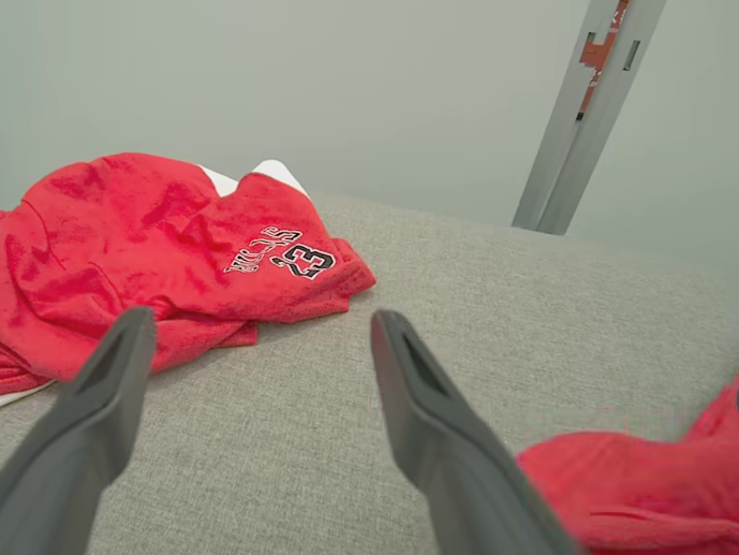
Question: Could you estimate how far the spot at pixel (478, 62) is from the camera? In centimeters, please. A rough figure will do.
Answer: 71

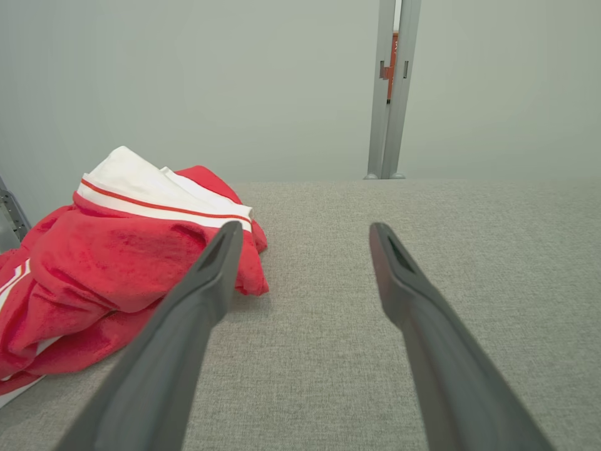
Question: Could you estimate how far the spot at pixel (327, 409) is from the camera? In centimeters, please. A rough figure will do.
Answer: 18

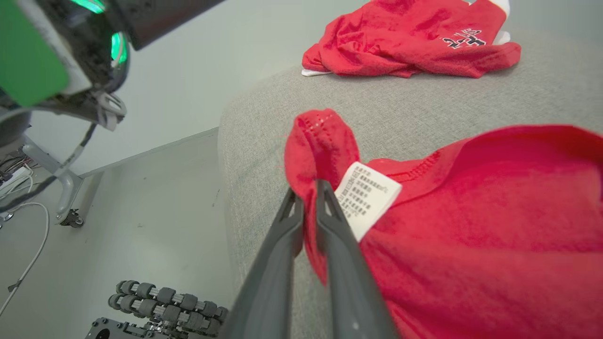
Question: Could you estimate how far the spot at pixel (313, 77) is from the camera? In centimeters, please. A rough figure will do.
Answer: 33

